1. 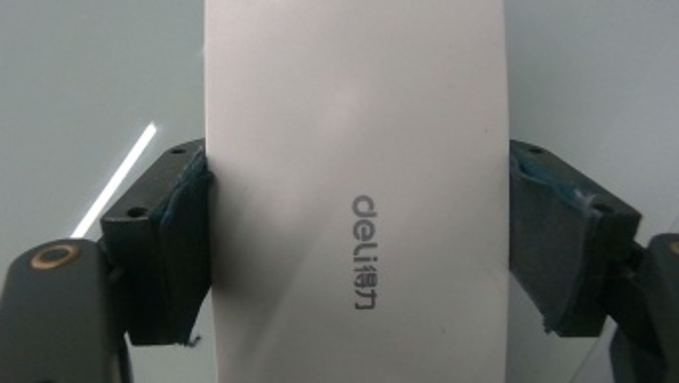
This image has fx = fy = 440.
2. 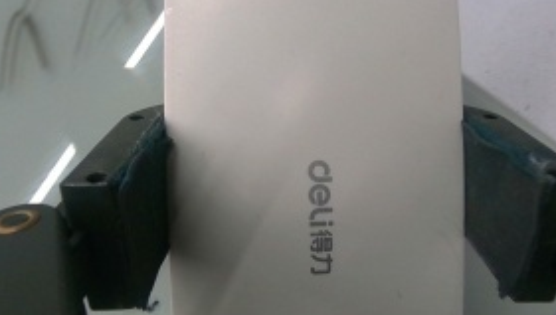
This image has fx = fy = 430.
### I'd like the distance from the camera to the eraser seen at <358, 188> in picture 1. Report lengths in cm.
9.0

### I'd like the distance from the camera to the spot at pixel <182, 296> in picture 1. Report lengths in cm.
7.9

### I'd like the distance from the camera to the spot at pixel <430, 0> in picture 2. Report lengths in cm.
8.8

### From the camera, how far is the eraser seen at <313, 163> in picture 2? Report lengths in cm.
8.9

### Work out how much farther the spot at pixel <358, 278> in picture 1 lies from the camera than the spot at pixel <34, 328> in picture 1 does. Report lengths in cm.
3.6

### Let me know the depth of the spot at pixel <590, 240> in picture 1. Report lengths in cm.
6.8

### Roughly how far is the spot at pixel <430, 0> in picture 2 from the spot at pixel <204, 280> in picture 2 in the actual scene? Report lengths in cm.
7.5

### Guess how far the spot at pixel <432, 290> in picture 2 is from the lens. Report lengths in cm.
9.0

